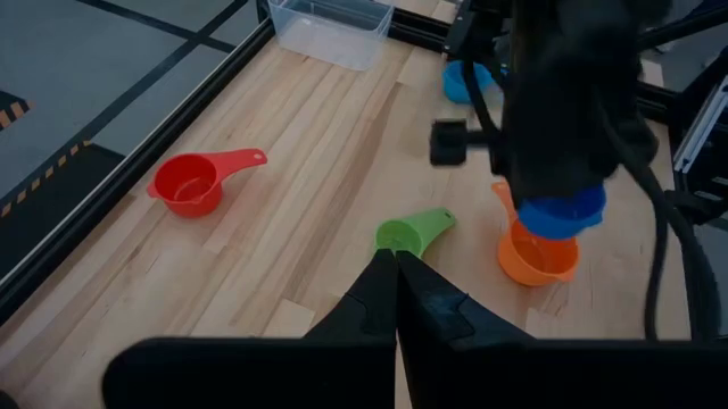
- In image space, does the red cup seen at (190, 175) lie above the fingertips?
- yes
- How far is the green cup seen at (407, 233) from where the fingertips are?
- 349 mm
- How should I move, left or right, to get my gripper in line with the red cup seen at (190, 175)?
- left
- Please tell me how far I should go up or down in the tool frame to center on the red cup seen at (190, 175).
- down: 67 mm
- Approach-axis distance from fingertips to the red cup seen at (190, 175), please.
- 364 mm
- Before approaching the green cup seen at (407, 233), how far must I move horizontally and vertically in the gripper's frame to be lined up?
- right: 39 mm, down: 129 mm
